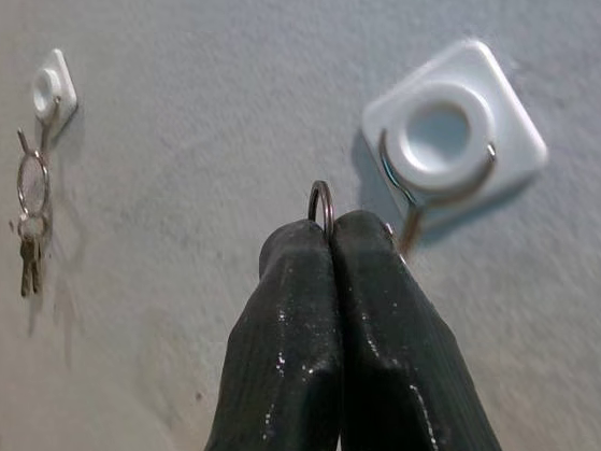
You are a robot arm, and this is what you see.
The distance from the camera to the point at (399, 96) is 124 millimetres.
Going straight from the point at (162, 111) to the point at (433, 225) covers 133 millimetres.
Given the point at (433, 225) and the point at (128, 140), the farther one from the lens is the point at (128, 140).
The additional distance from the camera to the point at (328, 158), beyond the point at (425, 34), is 22 millimetres.
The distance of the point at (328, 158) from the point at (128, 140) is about 119 millimetres.
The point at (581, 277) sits 104 millimetres from the camera.
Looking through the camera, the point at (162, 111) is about 195 millimetres away.
